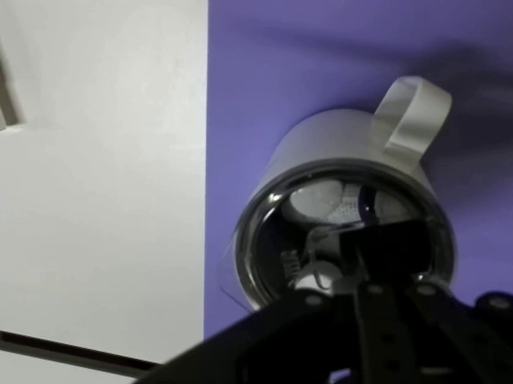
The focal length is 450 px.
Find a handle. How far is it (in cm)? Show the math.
Position in the image: (413, 110)
Edge pixels: (390, 151), (429, 82)
Size in pixels = √((429 - 390)² + (151 - 82)²) = 79 px
Real size ≈ 2.9 cm
Depth = focal length · real size / size in pixels = 450 · 2.9 / 79 = 16.5 cm
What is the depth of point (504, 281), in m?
0.281
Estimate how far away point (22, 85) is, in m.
0.259
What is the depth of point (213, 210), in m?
0.278
